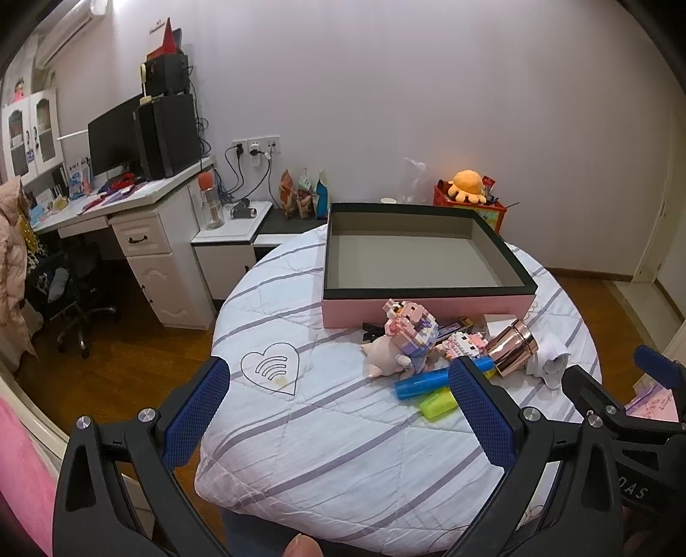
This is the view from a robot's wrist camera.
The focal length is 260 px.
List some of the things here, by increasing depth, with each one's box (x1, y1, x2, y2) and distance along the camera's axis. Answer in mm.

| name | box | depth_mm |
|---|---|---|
| white cloth | [195, 227, 601, 557] | 204 |
| white cloth | [526, 331, 571, 389] | 210 |
| rose gold metallic cup | [486, 320, 538, 377] | 225 |
| blue cylindrical case | [394, 356, 494, 400] | 227 |
| pink building block figure | [383, 299, 439, 373] | 237 |
| pink building block figure | [442, 332, 480, 360] | 259 |
| pink box | [322, 203, 537, 328] | 411 |
| black computer tower | [134, 94, 201, 180] | 819 |
| orange octopus plush | [448, 170, 486, 204] | 1033 |

